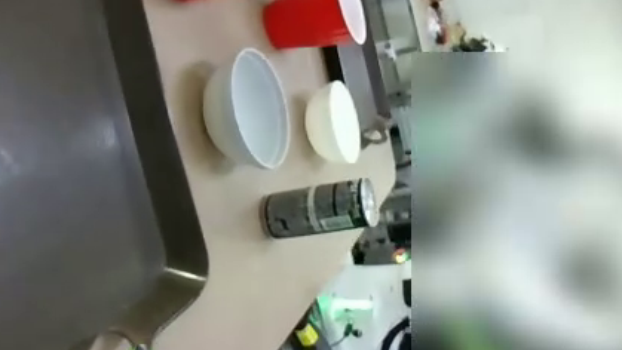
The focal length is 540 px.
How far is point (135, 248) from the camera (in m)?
0.390
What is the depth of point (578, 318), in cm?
9.3
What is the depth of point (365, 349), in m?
1.070
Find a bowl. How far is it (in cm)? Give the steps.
Pixel: (331, 123)
Edges: (332, 83), (332, 160)
Size in the image = 160 - 83 = 77 px
Real size ~ 9.6 cm
Distance = focal length * real size / size in the image = 540 * 9.6 / 77 = 67.3 cm
